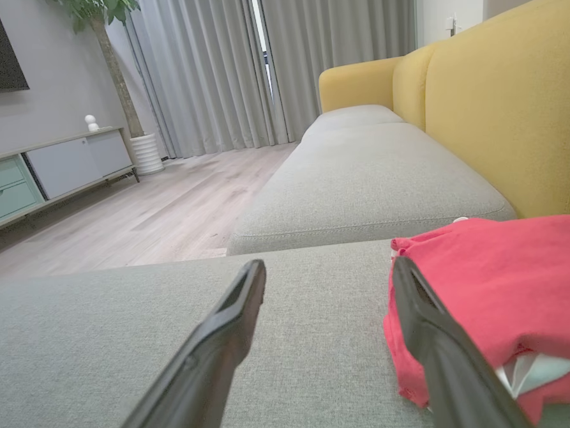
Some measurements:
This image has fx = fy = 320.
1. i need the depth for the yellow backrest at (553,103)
roughly 44.8 cm
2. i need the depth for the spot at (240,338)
roughly 8.1 cm
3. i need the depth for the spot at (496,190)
roughly 57.2 cm
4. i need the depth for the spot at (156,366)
roughly 25.7 cm
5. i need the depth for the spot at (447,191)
roughly 57.7 cm
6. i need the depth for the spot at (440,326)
roughly 7.0 cm
